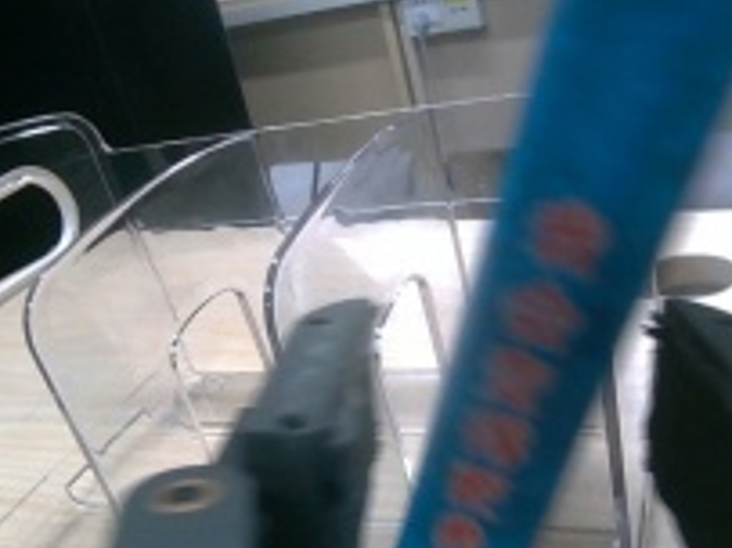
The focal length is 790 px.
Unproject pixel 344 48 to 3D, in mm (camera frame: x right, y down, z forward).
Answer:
(-41, -473, 1683)

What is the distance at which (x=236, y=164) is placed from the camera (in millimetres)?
318

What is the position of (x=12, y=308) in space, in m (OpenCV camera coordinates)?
(-0.133, 0.013, 0.310)

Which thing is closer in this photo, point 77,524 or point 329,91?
point 77,524

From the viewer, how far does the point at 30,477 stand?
321 millimetres

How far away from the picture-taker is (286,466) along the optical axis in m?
0.075

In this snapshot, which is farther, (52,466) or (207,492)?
(52,466)

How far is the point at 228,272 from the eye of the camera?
32.5cm

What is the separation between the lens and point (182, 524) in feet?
0.215

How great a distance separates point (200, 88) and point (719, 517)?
1.551 metres

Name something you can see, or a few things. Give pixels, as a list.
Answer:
- clear plastic divider rack (41, 344)

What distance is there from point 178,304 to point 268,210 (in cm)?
5.5

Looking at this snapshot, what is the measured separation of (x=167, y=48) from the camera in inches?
58.46

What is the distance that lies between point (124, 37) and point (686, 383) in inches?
57.91

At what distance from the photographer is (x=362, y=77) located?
1.701 m

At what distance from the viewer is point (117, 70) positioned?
4.640ft

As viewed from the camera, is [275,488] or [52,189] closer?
[275,488]

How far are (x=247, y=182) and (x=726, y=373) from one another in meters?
0.263
